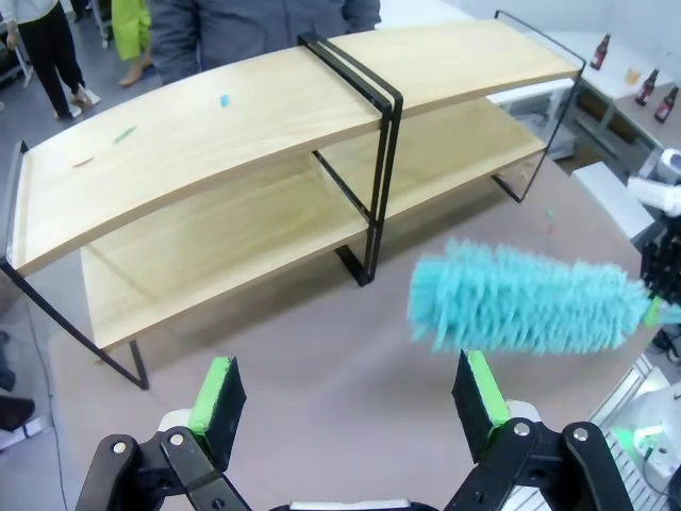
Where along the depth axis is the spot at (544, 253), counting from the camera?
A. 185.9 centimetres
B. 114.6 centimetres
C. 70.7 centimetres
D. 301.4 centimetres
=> C.
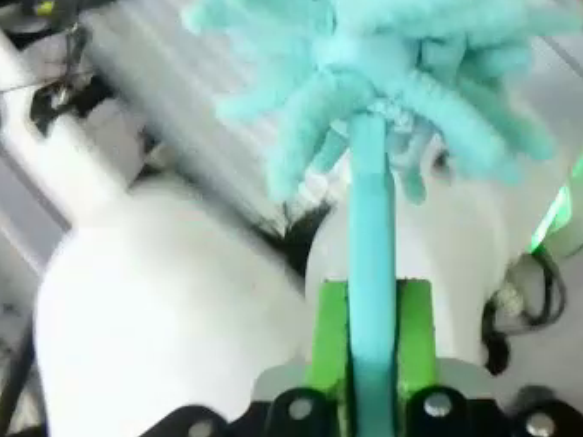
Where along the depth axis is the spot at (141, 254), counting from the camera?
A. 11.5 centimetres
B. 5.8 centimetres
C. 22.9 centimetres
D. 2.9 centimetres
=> C.
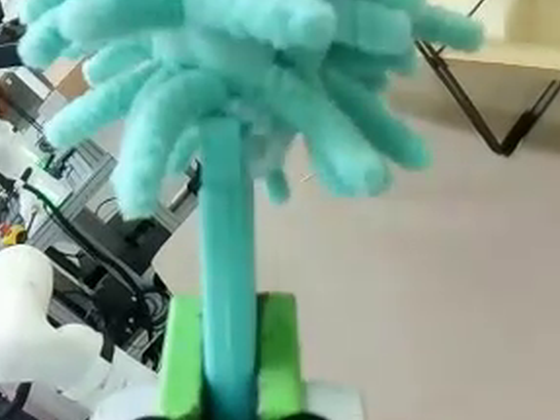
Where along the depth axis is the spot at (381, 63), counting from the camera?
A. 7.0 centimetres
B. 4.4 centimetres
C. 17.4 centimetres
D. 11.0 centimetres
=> D.
